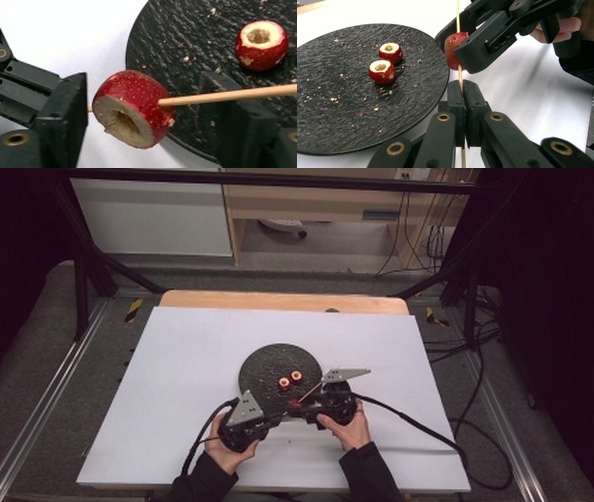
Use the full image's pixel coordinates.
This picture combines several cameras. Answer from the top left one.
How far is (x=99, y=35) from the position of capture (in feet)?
0.91

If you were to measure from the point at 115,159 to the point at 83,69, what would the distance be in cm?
10.4

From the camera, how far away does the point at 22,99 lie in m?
0.11

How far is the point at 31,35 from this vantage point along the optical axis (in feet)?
1.09

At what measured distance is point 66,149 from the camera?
0.07 meters

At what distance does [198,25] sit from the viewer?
21.8 centimetres

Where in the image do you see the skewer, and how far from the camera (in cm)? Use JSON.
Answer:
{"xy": [278, 91], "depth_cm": 6.6}

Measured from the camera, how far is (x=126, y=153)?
0.605 feet

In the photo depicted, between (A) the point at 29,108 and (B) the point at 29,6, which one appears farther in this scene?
(B) the point at 29,6

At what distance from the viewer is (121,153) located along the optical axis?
0.608 ft

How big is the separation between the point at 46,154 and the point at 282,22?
7.26 inches

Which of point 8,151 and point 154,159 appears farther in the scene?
point 154,159

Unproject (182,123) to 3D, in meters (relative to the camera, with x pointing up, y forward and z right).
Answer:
(-0.024, 0.161, 0.020)

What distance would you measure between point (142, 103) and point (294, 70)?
12.3cm

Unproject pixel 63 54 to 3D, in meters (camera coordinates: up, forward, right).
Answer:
(0.032, 0.280, -0.094)

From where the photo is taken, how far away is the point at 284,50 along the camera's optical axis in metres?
0.16

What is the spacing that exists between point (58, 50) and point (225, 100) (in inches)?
9.77

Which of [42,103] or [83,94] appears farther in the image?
[42,103]
